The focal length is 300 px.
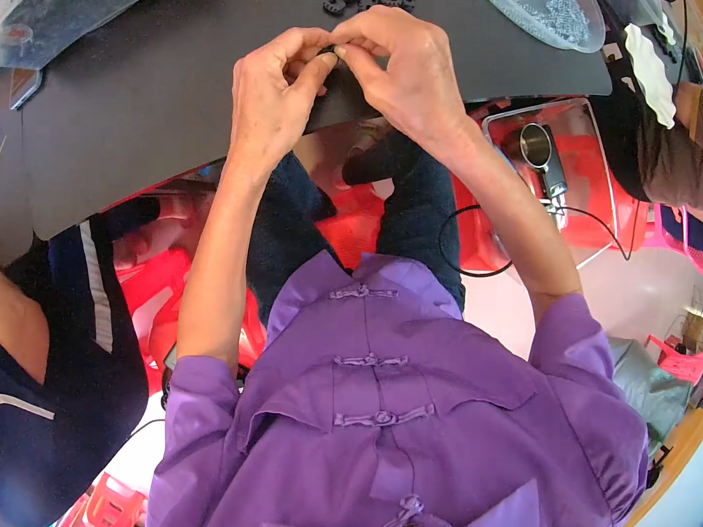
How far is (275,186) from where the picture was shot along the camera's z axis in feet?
1.628

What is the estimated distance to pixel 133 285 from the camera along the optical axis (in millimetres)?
732

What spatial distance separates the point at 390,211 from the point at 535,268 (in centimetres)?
31.8

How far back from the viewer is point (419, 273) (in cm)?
44.5

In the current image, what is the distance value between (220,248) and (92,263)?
1.562ft

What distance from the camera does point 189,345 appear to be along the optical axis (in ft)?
0.822

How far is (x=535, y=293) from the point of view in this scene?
0.278 m

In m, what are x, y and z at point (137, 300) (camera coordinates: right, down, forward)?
(-0.577, 0.109, 0.669)

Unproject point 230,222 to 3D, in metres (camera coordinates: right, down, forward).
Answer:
(-0.090, -0.030, 0.211)

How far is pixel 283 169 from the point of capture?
1.676 ft

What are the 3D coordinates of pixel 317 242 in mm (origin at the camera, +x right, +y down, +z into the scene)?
(-55, -34, 494)

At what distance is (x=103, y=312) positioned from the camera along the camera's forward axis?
439mm

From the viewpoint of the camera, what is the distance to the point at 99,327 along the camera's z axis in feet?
1.388

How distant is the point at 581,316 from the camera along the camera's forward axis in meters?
0.216
